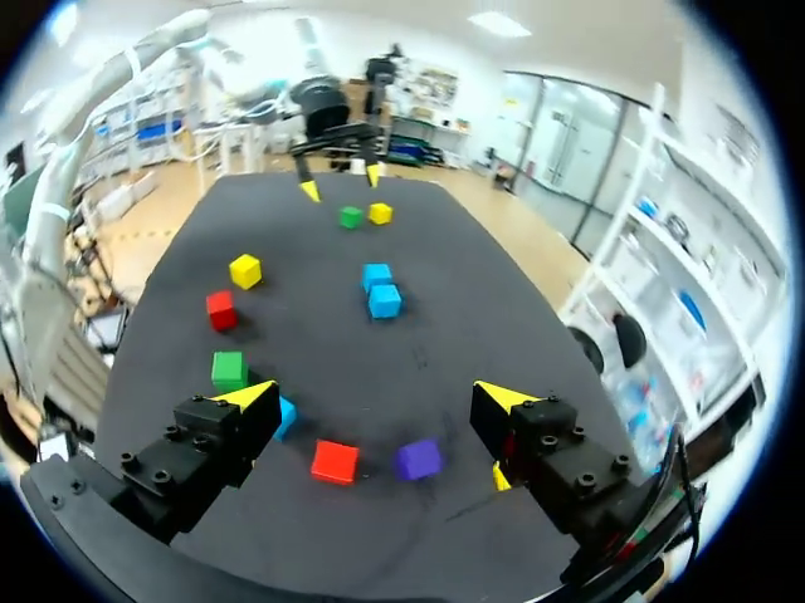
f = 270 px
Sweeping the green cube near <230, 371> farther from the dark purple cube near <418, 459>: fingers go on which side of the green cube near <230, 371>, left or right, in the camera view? right
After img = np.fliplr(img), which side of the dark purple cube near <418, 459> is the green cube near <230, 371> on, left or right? right
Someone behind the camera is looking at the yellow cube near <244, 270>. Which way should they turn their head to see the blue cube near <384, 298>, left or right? right
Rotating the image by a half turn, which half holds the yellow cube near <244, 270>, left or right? right
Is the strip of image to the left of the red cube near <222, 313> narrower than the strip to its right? yes
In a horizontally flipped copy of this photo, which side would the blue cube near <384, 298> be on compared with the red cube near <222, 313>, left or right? left
